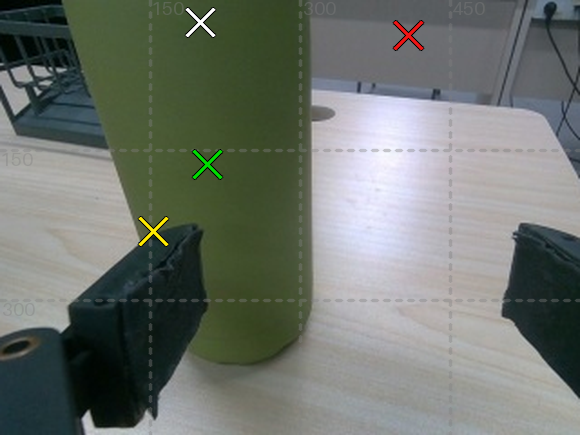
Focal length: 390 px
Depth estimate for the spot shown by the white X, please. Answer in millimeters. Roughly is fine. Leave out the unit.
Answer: 98
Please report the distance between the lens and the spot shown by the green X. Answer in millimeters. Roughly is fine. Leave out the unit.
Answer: 119
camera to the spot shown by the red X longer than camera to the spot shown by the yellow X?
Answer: Yes.
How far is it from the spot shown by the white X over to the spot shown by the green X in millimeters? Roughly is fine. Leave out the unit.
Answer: 38
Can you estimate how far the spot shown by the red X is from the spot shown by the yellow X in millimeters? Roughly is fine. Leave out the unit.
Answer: 1543
